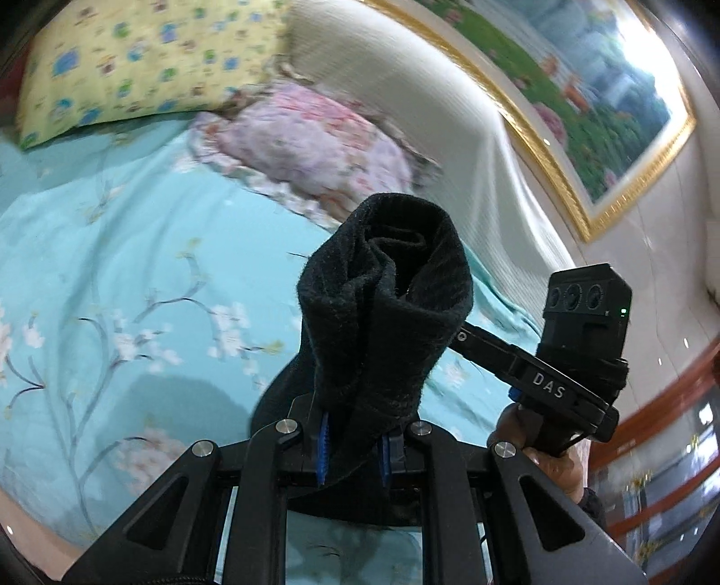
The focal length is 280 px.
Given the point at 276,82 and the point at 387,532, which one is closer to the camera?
the point at 387,532

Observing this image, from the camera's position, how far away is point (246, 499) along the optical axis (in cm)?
4.7

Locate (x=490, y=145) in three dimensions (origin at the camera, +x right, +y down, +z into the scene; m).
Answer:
(0.314, -0.362, 0.509)

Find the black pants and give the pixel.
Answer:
[383, 315]

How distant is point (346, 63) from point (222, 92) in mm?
262

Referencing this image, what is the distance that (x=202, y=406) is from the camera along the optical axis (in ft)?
0.651

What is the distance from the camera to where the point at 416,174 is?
1.880 ft

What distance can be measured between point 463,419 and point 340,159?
19.62 inches

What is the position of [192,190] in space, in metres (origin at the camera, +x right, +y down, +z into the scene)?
(-0.220, -0.153, 0.310)

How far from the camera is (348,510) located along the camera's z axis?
0.690 ft

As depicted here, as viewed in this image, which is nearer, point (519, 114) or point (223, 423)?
point (223, 423)

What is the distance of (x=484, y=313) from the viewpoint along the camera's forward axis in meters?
0.719

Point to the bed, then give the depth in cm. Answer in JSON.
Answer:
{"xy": [135, 270], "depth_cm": 21.2}

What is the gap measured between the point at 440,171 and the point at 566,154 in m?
0.558

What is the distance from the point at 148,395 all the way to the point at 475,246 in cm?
75.6

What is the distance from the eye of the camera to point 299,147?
16.31 inches

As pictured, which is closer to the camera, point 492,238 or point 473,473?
point 473,473

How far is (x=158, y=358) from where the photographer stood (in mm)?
192

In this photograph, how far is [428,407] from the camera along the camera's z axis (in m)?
0.383
